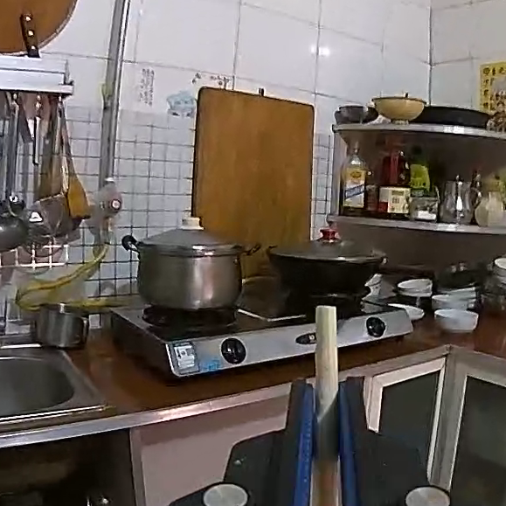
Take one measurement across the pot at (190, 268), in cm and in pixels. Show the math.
Physical span ≈ 20.7 cm
Edges: (182, 223), (209, 310)
Span in pixels = sqrt((209 - 182)^2 + (310 - 223)^2) = 91 px
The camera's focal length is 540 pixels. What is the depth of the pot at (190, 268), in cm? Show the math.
Distance = focal length * physical span / span in pixels = 540 * 20.7 / 91 = 122.8 cm
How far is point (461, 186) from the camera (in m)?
1.79
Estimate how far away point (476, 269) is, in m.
1.95
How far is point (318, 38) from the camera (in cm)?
177.0
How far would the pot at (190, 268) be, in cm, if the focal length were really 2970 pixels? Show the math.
Distance = focal length * physical span / span in pixels = 2970 * 20.7 / 91 = 675.6 cm
